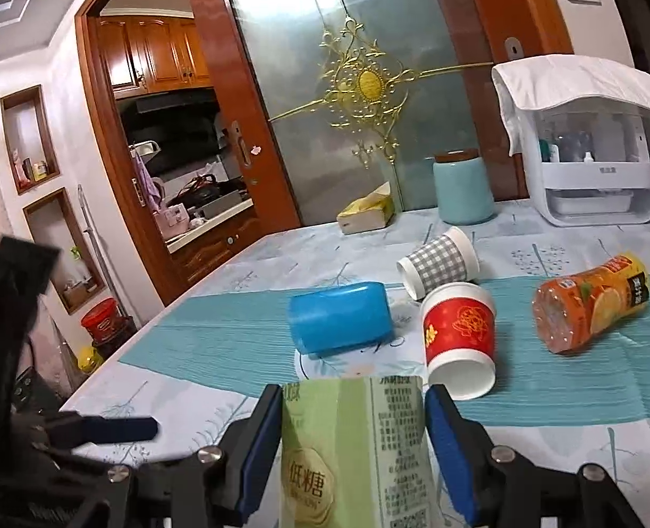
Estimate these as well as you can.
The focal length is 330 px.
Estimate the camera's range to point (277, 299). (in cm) 51.8 cm, roughly.
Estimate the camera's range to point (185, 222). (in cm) 161.6 cm, roughly.
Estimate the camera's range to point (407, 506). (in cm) 8.0 cm, roughly.
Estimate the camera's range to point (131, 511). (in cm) 5.1 cm, roughly.
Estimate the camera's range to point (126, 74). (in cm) 134.1 cm, roughly.
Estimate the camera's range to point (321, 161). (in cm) 84.8 cm, roughly.
